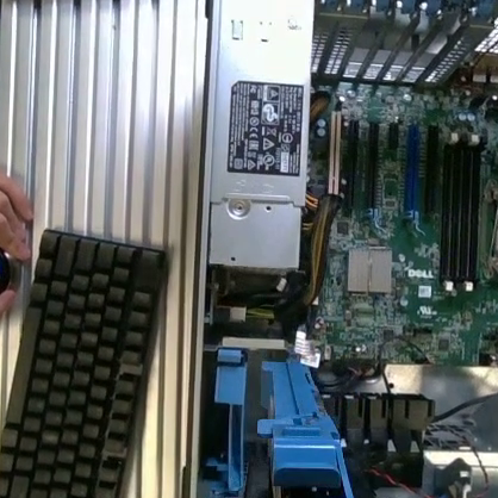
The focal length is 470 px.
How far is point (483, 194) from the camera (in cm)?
48.3
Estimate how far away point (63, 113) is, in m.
0.483
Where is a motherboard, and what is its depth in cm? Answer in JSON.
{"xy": [461, 262], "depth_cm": 48.1}
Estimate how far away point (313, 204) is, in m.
0.444
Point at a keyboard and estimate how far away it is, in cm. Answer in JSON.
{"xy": [88, 321], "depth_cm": 45.1}
